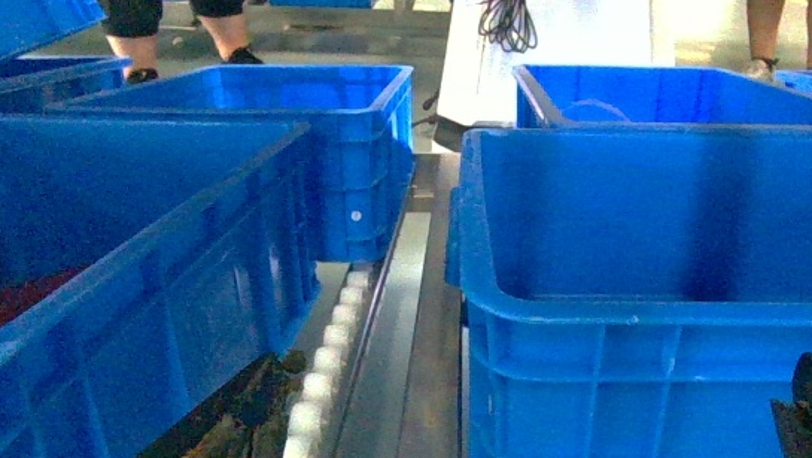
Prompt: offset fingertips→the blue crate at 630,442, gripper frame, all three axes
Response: right: 4.9 cm, down: 12.5 cm, forward: 9.6 cm

